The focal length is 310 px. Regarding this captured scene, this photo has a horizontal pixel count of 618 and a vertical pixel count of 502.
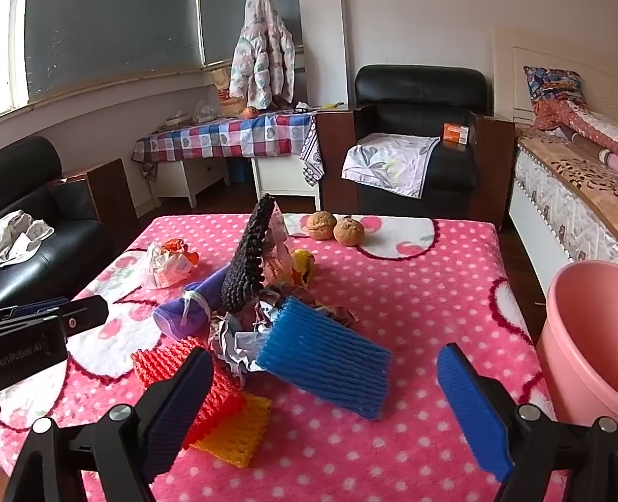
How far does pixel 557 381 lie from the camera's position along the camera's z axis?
0.17 m

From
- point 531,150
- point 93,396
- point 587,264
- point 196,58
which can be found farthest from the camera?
point 196,58

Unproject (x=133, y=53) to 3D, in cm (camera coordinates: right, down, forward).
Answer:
(-120.7, -134.4, 155.8)

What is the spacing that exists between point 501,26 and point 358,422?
216.1 centimetres

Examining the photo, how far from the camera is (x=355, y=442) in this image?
169 mm

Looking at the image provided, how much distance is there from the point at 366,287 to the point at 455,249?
127mm

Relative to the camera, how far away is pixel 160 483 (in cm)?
14.3

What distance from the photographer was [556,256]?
2.325 feet

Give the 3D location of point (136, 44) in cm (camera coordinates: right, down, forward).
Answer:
(-119.7, -142.2, 155.3)

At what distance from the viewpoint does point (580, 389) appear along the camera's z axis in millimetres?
143

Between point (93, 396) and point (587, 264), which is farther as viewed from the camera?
point (587, 264)

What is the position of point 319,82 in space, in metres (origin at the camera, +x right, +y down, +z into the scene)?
(0.058, -1.110, 1.847)

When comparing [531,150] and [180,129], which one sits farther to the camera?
[180,129]

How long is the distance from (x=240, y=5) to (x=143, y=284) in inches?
97.45

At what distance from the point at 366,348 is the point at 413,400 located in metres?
0.05

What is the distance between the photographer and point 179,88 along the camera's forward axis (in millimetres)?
2026

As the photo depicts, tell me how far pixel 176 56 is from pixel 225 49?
1.316 feet

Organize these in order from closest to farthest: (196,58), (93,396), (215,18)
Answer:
(93,396) → (215,18) → (196,58)

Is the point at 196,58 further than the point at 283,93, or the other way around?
the point at 196,58

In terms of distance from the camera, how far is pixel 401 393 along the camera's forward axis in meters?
0.20

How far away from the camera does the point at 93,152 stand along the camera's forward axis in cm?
149.4

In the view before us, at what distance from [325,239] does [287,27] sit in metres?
2.01

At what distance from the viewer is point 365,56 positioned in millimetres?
1730
